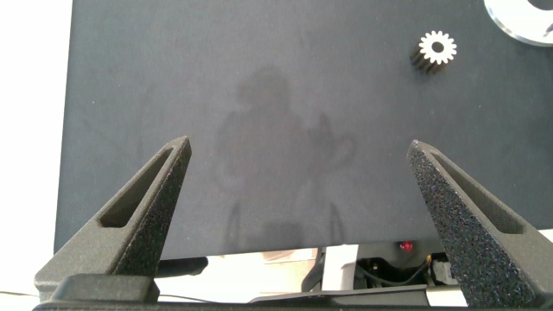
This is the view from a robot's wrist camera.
Farther one, the spot at pixel (106, 264) or the spot at pixel (333, 184)? the spot at pixel (333, 184)
Farther one, the spot at pixel (206, 31) or the spot at pixel (484, 238)? the spot at pixel (206, 31)
Farther one, the spot at pixel (301, 55) or the spot at pixel (168, 192)? the spot at pixel (301, 55)
I'd like the distance from the camera to the spot at pixel (480, 43). 34.6 cm
How distant is the spot at pixel (480, 43) from the spot at pixel (168, 192)? 41.3 cm
